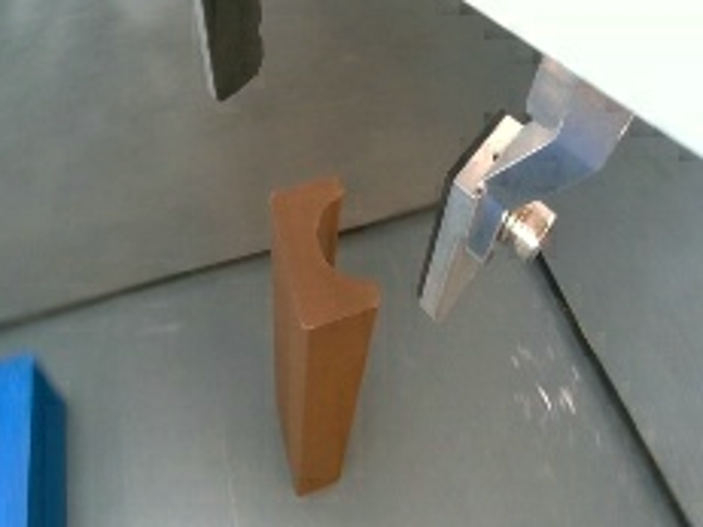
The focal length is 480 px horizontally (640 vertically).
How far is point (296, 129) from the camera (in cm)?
34.1
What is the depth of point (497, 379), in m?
0.319
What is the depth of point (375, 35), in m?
0.343
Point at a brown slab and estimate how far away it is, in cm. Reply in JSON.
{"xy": [327, 318], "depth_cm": 16.1}
